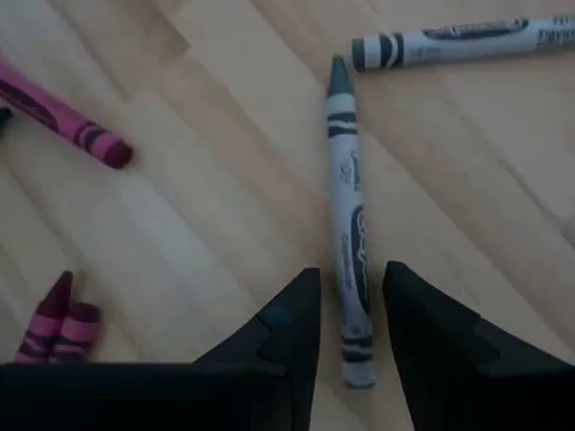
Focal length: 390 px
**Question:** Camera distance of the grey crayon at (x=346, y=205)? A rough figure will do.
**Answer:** ~10 centimeters

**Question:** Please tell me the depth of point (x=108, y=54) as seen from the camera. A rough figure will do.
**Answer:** ~12 centimeters

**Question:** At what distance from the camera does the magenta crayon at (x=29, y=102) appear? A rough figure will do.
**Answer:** ~12 centimeters

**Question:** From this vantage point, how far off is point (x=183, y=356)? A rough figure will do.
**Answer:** ~11 centimeters

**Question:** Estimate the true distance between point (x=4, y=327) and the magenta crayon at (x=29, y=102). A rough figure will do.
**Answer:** ~7 centimeters

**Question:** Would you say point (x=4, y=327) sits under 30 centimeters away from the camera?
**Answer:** Yes

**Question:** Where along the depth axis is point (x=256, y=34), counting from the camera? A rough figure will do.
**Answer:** ~12 centimeters

